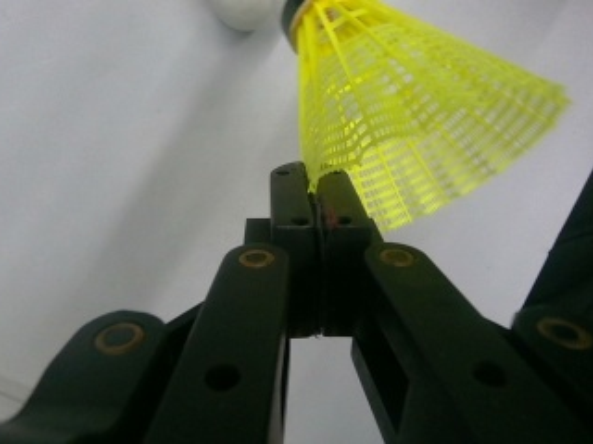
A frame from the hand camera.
[INFO] distance camera to point (x=106, y=37): 16.0 centimeters.
[INFO] est. distance point (x=106, y=37) to point (x=367, y=337): 15.5 centimeters.
[INFO] viewer distance to point (x=367, y=337): 8.2 centimeters.
[INFO] lens-to-point (x=119, y=54) distance: 16.1 centimeters.
[INFO] point (x=269, y=282) vs point (x=212, y=32) farther: Point (x=212, y=32).
